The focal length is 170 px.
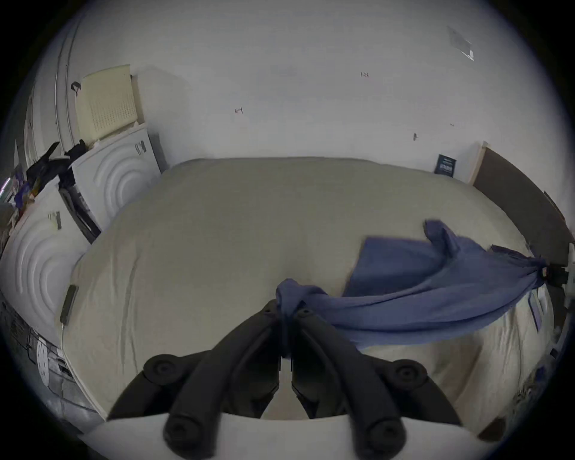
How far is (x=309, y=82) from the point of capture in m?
0.60

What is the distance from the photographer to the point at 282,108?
0.71 meters

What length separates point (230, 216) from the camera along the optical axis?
43.6cm

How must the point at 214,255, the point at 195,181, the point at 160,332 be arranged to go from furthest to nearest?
the point at 195,181 → the point at 214,255 → the point at 160,332

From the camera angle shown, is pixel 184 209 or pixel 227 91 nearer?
pixel 184 209

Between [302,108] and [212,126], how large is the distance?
0.51m

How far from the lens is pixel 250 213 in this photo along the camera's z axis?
445 mm

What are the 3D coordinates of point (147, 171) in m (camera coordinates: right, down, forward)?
(-0.853, -0.364, 0.761)

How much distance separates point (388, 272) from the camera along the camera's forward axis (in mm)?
267

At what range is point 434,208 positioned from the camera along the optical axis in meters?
0.45

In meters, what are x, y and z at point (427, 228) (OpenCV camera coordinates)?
(0.366, -0.007, 0.348)

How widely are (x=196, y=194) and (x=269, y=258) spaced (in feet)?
1.35

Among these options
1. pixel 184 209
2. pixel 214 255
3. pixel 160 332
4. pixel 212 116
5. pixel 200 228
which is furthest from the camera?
pixel 212 116

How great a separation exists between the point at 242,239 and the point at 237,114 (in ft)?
2.49

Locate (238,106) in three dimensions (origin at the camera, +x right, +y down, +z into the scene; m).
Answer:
(-0.259, -0.654, 0.711)

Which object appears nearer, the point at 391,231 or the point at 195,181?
the point at 391,231

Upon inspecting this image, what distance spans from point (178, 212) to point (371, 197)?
625 millimetres

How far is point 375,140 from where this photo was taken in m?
0.74

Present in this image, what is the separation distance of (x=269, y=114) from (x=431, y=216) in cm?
84.1

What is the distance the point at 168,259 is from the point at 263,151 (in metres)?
0.76

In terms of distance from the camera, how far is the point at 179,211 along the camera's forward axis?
0.47 meters

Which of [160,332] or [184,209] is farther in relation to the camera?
[184,209]

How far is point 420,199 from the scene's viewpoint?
0.50 metres
